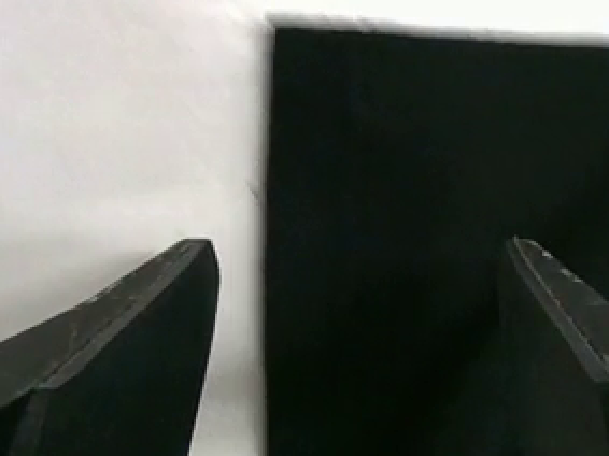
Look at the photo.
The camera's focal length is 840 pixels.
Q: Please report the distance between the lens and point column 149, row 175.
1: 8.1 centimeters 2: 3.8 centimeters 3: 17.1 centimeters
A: 3
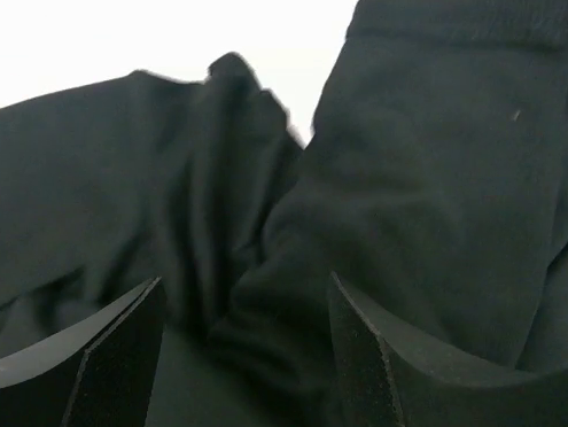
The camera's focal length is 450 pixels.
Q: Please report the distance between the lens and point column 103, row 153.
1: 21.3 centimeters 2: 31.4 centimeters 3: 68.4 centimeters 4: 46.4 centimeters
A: 1
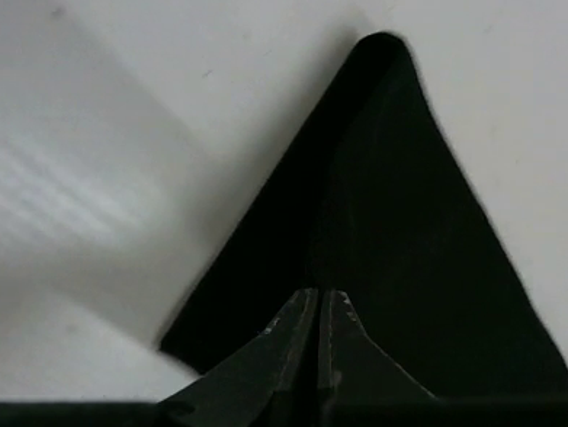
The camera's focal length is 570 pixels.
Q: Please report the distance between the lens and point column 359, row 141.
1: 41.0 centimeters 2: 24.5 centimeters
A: 2
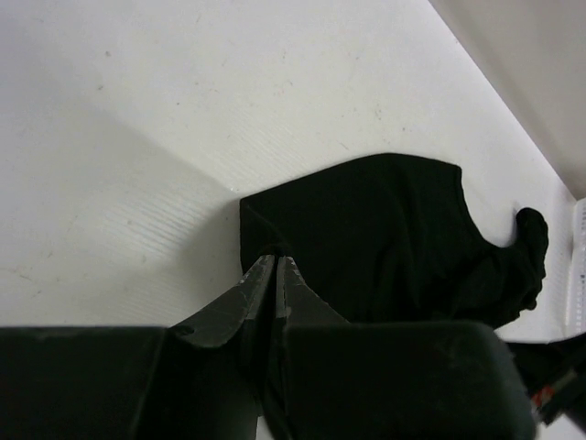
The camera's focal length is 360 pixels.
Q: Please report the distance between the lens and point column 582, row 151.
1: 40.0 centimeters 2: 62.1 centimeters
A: 2
